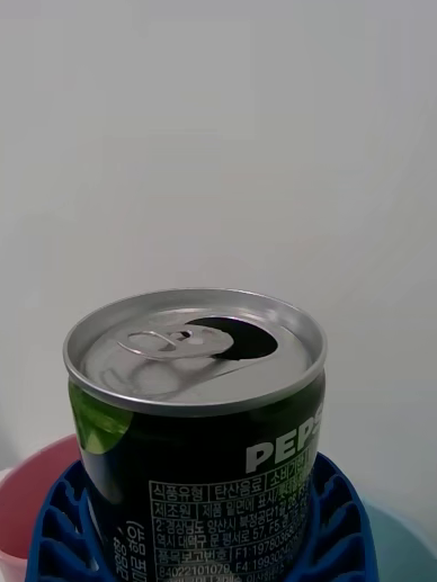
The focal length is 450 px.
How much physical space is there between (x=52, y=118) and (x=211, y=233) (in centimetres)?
20.0

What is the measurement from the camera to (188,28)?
27.1cm

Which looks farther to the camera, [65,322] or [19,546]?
[65,322]

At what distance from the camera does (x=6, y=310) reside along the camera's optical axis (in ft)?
1.940

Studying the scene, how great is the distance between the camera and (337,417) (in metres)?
0.278

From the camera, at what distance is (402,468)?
0.849 feet

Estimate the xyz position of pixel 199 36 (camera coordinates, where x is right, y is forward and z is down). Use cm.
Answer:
(-1.1, 26.7, -15.1)

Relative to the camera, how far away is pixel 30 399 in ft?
2.061

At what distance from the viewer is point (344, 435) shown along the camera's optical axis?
279mm

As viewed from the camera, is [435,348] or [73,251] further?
[73,251]

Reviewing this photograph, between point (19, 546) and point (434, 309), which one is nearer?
point (434, 309)

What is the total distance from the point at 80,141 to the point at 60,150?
3.5 cm

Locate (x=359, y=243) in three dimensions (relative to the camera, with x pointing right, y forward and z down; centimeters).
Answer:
(7.4, 23.8, -2.5)

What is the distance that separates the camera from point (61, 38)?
0.351 meters

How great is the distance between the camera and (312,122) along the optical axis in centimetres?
23.7

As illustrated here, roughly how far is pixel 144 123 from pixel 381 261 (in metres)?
0.191

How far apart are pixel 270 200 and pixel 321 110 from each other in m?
0.056

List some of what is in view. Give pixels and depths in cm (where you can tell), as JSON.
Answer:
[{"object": "light blue bin", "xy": [429, 579], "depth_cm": 21.3}, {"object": "can", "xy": [204, 444]}, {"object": "pink bin", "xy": [16, 517], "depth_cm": 32.9}]
